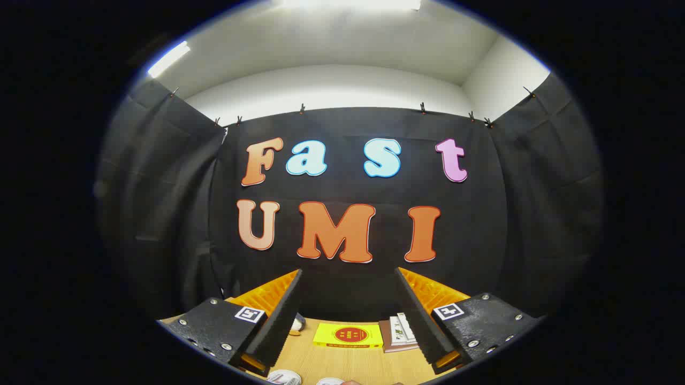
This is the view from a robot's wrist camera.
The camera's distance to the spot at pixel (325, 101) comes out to 1128 millimetres.
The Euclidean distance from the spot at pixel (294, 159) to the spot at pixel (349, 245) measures 604 millimetres.
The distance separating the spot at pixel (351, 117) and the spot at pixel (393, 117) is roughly 245 millimetres.
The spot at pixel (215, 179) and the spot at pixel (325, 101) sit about 1051 millimetres from each other.
